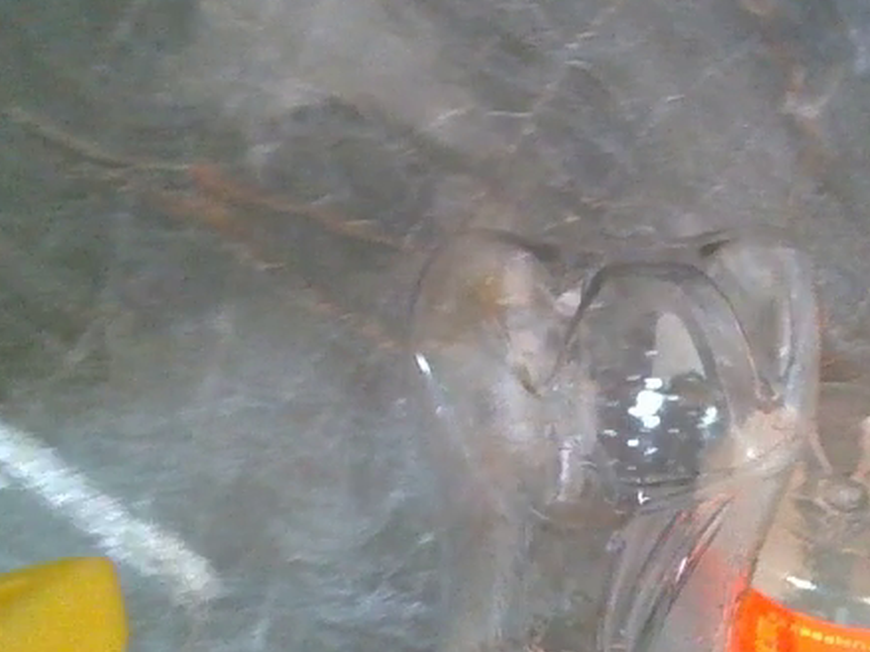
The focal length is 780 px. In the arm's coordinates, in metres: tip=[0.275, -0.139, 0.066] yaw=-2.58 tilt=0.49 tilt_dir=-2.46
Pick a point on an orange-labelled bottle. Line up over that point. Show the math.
Orange-labelled bottle: pixel (839, 645)
Spot straight below the gripper: (355, 377)
Offset right in the image ≈ 0.077 m
Offset up in the image ≈ -0.057 m
Image right, in the arm's axes = (cos(yaw), sin(yaw)) = (cos(-2.58), sin(-2.58)) = (-0.846, -0.533)
Image up, in the arm's axes = (-sin(yaw), cos(yaw)) = (0.533, -0.846)
Move = offset right · image right + offset up · image up = 0.077 · (-0.846, -0.533) + (-0.057) · (0.533, -0.846) = (-0.096, 0.007) m
New position = tip + move = (0.275, -0.139) + (-0.096, 0.007) = (0.179, -0.132) m
Length of the move = √((-0.096)² + 0.007²) = 0.096 m
Lined up to begin with (within 0.02 m)? 0.096 ≥ 0.02, so no
